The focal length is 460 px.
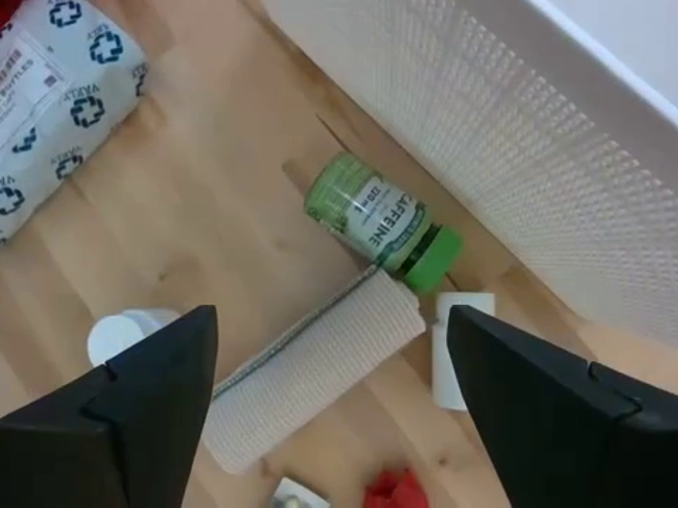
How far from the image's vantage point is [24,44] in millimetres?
301

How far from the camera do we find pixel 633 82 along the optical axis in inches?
4.31

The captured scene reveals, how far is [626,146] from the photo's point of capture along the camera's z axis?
12.8cm

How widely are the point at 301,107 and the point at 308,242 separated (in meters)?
0.098

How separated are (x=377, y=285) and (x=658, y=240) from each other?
0.152 meters

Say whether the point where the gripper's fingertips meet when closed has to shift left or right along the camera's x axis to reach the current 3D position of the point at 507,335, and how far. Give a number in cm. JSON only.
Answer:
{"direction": "right", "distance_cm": 3.0}

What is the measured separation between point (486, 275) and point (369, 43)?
171 millimetres

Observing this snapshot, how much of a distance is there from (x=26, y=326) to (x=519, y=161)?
34.7 cm

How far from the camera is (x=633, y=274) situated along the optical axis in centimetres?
18.8

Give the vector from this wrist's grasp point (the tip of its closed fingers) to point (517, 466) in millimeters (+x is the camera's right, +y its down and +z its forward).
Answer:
(30, 19, -25)

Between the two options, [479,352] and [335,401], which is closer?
[479,352]

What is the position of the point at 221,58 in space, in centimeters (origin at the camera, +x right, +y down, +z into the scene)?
(-8.9, -14.6, 33.9)

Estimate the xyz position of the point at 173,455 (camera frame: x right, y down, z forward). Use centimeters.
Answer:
(-2.8, 3.4, 7.5)

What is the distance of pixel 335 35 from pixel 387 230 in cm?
11.4

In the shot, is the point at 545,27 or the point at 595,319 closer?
the point at 545,27

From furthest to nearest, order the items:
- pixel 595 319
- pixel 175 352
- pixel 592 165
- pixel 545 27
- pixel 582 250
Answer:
1. pixel 595 319
2. pixel 582 250
3. pixel 592 165
4. pixel 545 27
5. pixel 175 352

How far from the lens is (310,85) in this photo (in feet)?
1.099

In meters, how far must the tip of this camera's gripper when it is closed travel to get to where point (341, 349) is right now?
0.180

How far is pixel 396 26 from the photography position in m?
0.186

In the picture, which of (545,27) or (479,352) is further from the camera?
(545,27)

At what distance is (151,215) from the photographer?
330mm

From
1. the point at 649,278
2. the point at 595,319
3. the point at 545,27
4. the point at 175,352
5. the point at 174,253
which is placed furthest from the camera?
the point at 174,253

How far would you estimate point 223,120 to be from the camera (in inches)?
13.17

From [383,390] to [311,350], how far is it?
0.059 meters

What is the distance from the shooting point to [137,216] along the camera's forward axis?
330mm

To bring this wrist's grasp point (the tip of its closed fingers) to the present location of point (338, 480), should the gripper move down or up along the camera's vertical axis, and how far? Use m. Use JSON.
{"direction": "down", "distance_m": 0.133}

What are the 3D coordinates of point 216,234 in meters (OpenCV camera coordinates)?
(-0.088, -0.014, 0.327)
